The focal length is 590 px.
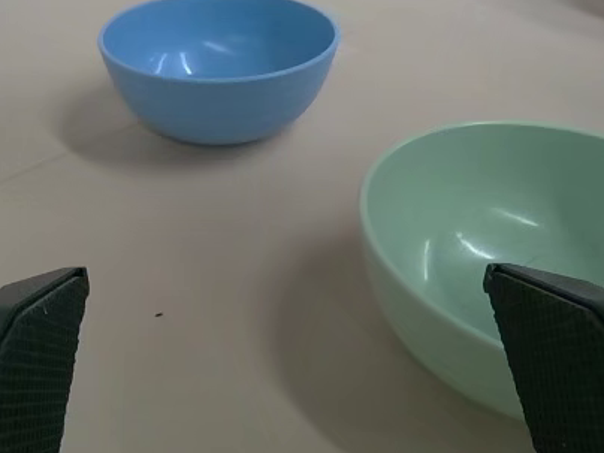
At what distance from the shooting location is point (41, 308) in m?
0.077

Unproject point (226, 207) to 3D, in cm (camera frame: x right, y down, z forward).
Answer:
(-3.7, -0.9, 28.1)

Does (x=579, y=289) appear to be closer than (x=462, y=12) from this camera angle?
Yes

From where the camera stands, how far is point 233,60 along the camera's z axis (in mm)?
383

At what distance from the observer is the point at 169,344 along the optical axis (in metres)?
0.215

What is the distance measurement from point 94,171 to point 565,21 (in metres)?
0.394

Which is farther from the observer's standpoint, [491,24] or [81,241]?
[491,24]

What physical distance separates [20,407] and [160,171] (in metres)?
0.245

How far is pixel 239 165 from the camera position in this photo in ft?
1.015

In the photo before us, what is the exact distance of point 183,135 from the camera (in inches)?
12.50

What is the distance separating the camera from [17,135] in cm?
32.9

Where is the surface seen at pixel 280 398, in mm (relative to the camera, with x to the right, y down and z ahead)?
(-8, 58, 199)

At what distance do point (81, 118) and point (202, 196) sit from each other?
114 millimetres

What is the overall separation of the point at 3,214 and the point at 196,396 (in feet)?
0.479

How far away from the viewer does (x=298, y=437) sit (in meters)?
0.187

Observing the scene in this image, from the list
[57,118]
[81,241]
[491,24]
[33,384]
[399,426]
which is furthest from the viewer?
[491,24]

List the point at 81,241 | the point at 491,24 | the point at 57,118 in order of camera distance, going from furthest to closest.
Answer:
the point at 491,24
the point at 57,118
the point at 81,241

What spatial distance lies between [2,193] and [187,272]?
0.382 ft

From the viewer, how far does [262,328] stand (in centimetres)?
22.3

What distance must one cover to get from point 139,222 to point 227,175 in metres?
0.055

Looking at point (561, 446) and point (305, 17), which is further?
point (305, 17)

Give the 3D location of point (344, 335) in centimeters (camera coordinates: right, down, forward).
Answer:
(1.5, 4.1, 22.2)

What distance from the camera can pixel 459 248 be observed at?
0.852 ft
